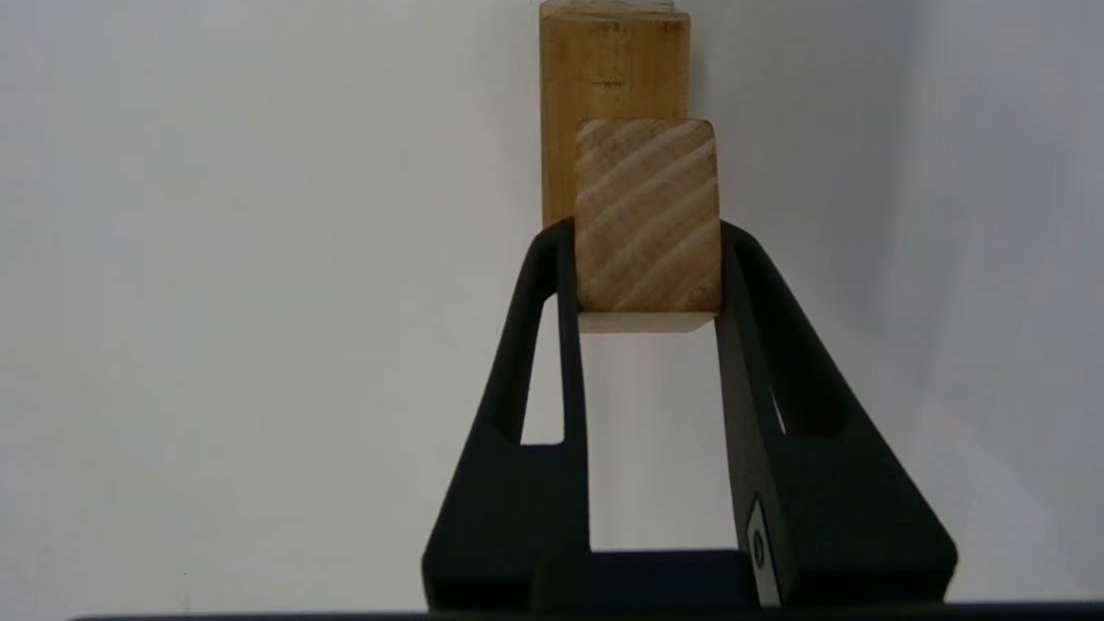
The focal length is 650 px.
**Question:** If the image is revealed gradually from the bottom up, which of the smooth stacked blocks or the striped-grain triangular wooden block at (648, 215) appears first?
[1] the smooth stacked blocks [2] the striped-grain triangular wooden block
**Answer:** [2]

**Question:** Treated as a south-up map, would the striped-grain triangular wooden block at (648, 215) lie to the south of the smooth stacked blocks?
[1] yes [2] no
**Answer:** [2]

